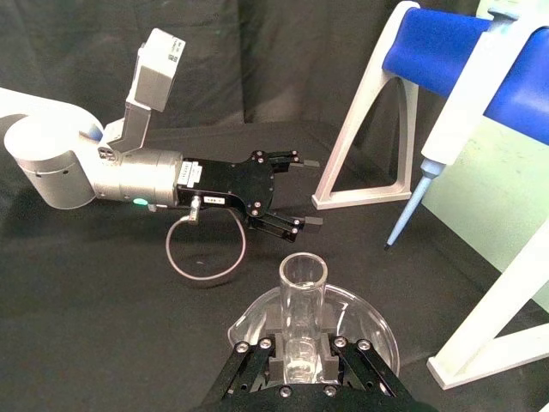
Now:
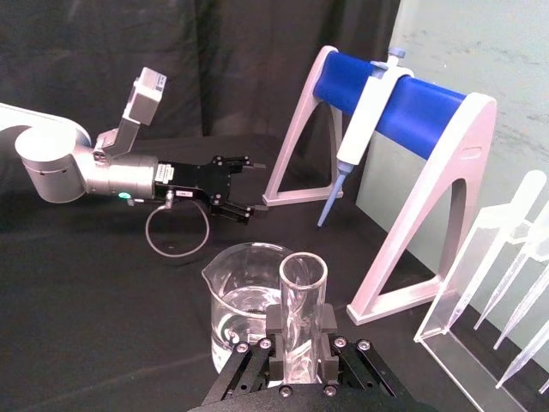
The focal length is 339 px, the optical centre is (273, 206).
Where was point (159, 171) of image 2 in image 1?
[184, 171]
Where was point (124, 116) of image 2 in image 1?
[129, 99]
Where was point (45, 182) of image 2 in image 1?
[45, 185]
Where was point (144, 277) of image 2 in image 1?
[165, 302]
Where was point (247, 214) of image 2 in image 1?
[294, 229]
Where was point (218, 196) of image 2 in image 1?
[257, 204]
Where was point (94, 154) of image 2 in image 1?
[99, 150]
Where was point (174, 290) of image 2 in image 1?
[200, 322]
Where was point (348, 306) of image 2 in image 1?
[431, 360]
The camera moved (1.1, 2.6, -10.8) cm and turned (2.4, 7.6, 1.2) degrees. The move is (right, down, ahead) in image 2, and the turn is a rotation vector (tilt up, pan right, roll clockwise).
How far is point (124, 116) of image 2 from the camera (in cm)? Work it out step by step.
In image 1: (129, 99)
Lens distortion: small
Corrected for the turn = (129, 99) rotated by (-2.4, -7.6, -1.2) degrees = (72, 111)
Parallax in x = 72 - 124 = -52 px
Pixels from centre = 72 - 273 = -201 px
Depth = (focal length * move right - pixels from centre * move ahead) / parallax = (339 * 1.1 - (-201) * (-10.8)) / (-52) = (372.9 - 2170.8) / (-52) = -1797.9 / (-52) = 34.6 cm
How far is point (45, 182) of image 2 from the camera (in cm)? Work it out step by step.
In image 1: (45, 185)
Lens distortion: small
Corrected for the turn = (45, 185) rotated by (-2.4, -7.6, -1.2) degrees = (-27, 204)
Parallax in x = -27 - 45 = -72 px
Pixels from centre = -27 - 273 = -300 px
Depth = (focal length * move right - pixels from centre * move ahead) / parallax = (339 * 1.1 - (-300) * (-10.8)) / (-72) = (372.9 - 3240) / (-72) = -2867.1 / (-72) = 39.8 cm
